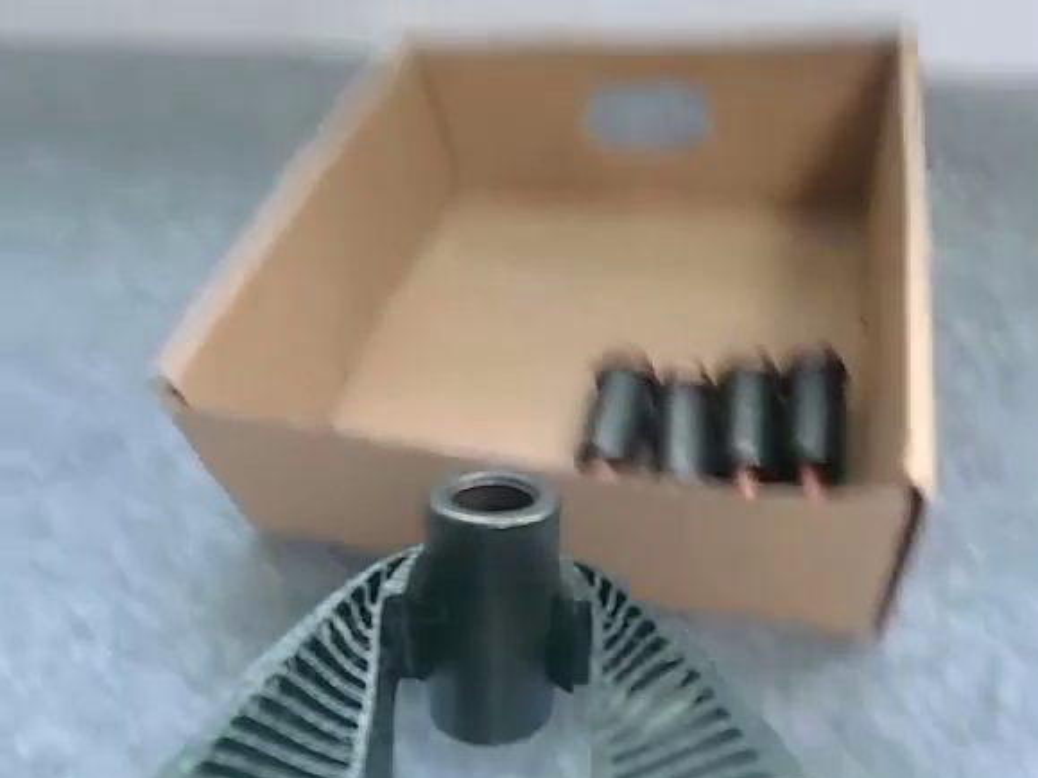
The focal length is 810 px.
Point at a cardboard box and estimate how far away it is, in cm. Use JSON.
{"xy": [504, 214], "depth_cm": 36.1}
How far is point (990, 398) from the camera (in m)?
0.253
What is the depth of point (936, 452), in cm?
24.4
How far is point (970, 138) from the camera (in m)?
0.349
